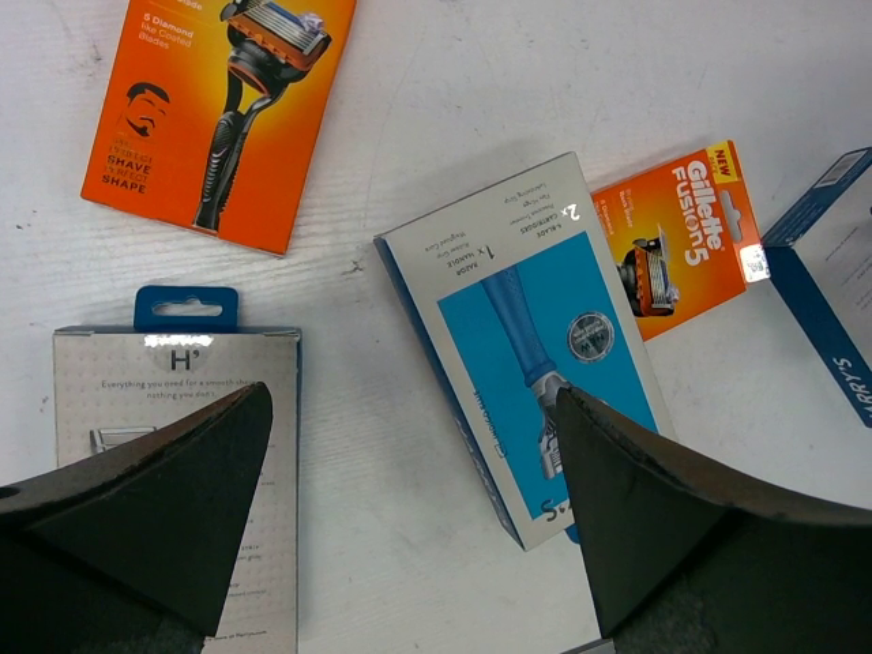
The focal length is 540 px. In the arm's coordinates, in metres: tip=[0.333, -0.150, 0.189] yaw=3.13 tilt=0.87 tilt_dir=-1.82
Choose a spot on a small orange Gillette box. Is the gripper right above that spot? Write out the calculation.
Small orange Gillette box: pixel (215, 96)
Going straight down, the gripper lands at: (348, 348)
Gap right in the picture ≈ -0.070 m
Gap up in the picture ≈ 0.129 m
Picture right, in the arm's axes = (cos(yaw), sin(yaw)) = (cos(3.13), sin(3.13)) = (-1.000, 0.012)
Picture up, in the arm's axes = (-sin(yaw), cos(yaw)) = (-0.012, -1.000)
Move = gap right · picture right + gap up · picture up = -0.070 · (-1.000, 0.012) + 0.129 · (-0.012, -1.000) = (0.068, -0.130) m
New position = tip + move = (0.333, -0.150) + (0.068, -0.130) = (0.401, -0.280) m
Length of the move = √(0.068² + (-0.130)²) = 0.147 m
Lined up (within 0.02 m)? 0.147 ≥ 0.02, so no
